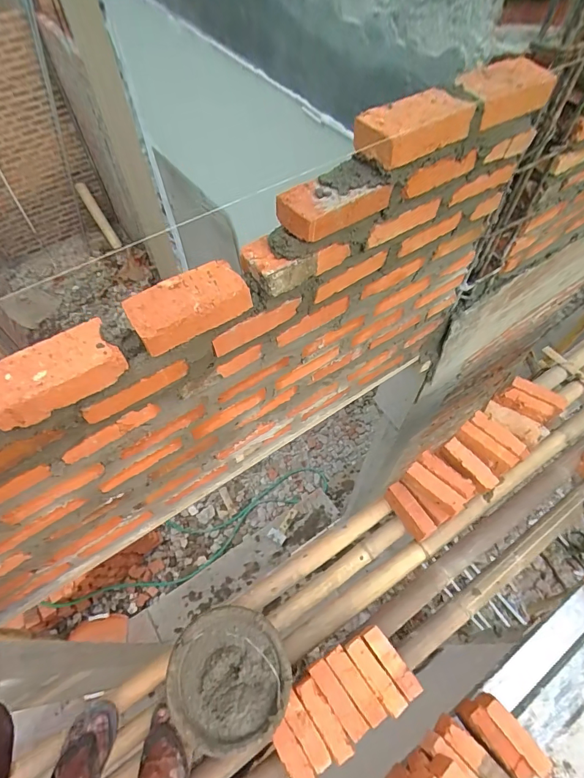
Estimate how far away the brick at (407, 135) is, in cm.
55.0
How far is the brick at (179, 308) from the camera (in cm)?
56.4
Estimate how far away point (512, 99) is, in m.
0.59
